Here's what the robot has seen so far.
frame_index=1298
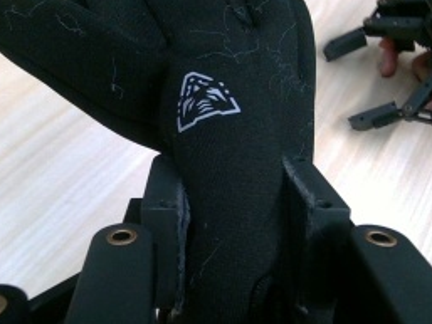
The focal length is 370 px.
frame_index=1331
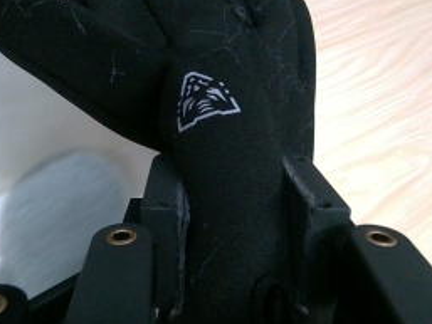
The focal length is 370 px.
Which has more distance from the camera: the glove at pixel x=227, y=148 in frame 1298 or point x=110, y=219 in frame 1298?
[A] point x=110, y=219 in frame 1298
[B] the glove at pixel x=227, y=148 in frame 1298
A
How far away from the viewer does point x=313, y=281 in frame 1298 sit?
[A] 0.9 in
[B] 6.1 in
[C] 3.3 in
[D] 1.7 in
C
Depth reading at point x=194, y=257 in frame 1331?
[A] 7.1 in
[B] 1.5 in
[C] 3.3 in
C
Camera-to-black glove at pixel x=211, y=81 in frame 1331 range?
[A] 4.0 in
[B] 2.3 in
A
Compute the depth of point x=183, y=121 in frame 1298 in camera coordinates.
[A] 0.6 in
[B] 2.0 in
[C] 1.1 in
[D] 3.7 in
D
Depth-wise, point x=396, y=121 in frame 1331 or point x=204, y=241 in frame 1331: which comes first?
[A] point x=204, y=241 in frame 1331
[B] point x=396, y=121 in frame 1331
A
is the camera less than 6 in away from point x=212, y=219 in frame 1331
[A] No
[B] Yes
B
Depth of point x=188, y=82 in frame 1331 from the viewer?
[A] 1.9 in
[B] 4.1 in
B
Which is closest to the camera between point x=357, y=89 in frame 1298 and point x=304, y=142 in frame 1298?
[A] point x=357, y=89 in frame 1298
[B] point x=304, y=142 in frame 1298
B
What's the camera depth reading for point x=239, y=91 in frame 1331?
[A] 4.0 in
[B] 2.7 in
A
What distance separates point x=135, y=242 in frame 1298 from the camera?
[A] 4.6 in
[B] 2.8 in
B
